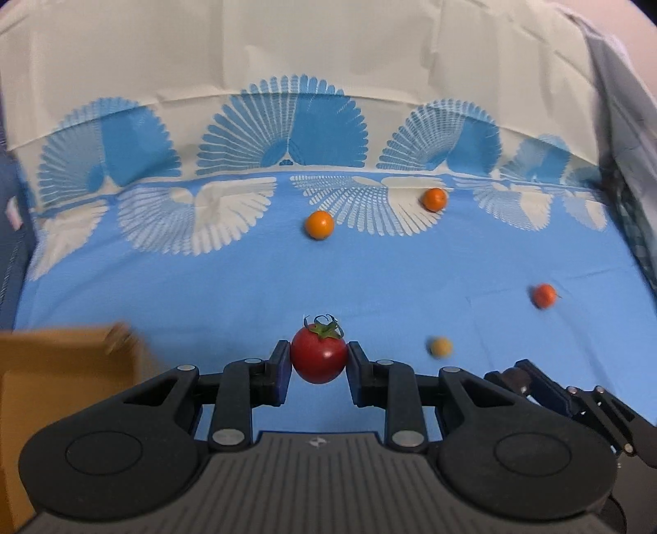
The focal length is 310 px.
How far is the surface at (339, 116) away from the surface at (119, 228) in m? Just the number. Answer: 0.377
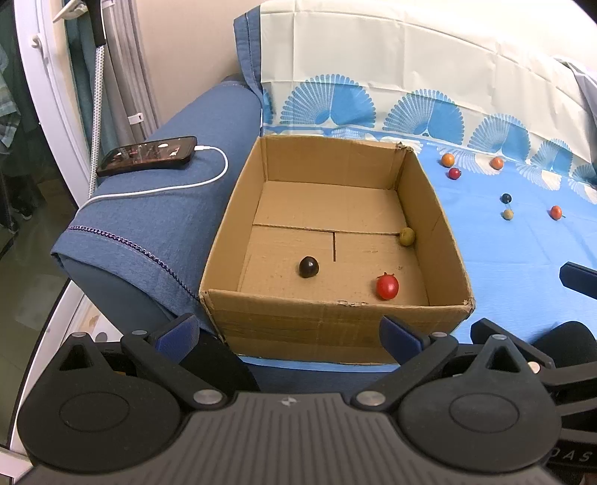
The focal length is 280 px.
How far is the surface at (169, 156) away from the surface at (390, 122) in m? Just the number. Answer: 0.623
